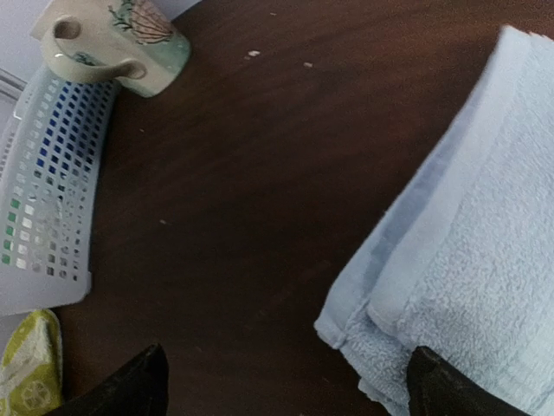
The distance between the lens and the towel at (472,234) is 91 mm.
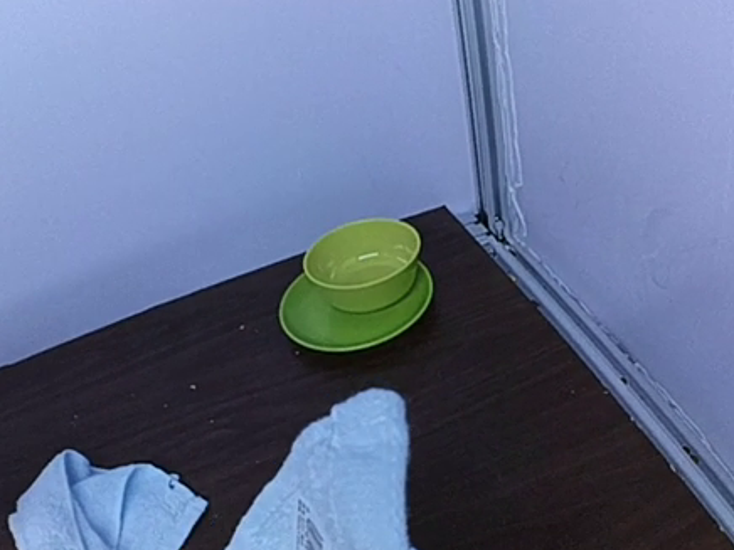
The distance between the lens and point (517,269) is 605 mm.
